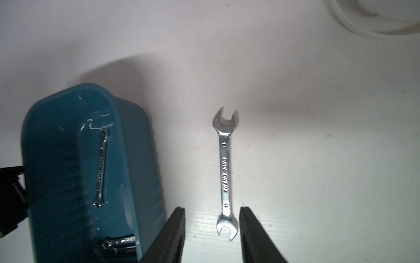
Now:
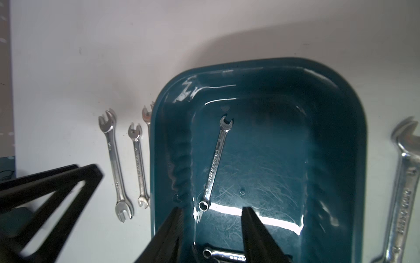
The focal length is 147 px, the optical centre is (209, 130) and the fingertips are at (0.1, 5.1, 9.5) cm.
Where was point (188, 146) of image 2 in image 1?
[76, 158]
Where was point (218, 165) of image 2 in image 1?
[104, 168]
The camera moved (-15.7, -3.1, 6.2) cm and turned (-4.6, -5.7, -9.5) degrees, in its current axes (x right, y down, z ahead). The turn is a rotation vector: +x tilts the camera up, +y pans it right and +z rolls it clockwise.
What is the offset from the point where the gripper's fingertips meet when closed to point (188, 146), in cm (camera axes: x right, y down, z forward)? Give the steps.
In image 1: (76, 158)
Lens distortion: small
Without the rotation = (76, 158) rotated by (4.6, 5.7, 9.5) degrees = (100, 125)
Disparity in x = 100 − 188 = -88 px
Pixels from centre = 100 − 209 = -109 px
Depth = (focal length × move right − pixels from centre × move ahead) / disparity = (147 × (-15.7) − (-109) × 6.2) / (-88) = (-2307.9 − (-675.8)) / (-88) = -1632.1 / (-88) = 18.5 cm
Right of the camera ≈ -2.7 cm
Down from the camera ≈ 1.8 cm
Offset = (right, down, depth) − fingertips = (-2.7, 1.8, 18.5) − (0.1, 5.1, 9.5) = (-2.8, -3.3, 9.0) cm
Would closing now pinch that exact spot? no
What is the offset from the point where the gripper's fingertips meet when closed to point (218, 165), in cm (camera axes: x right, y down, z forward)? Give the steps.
In image 1: (104, 168)
Lens distortion: small
Without the rotation = (104, 168) rotated by (4.6, 5.7, 9.5) degrees = (122, 138)
Disparity in x = 122 − 218 = -96 px
Pixels from centre = 122 − 209 = -87 px
Depth = (focal length × move right − pixels from centre × move ahead) / disparity = (147 × (-15.7) − (-87) × 6.2) / (-96) = (-2307.9 − (-539.4)) / (-96) = -1768.5 / (-96) = 18.4 cm
Right of the camera ≈ 1.2 cm
Down from the camera ≈ 4.0 cm
Offset = (right, down, depth) − fingertips = (1.2, 4.0, 18.4) − (0.1, 5.1, 9.5) = (1.1, -1.1, 8.9) cm
Would closing now pinch that exact spot? no
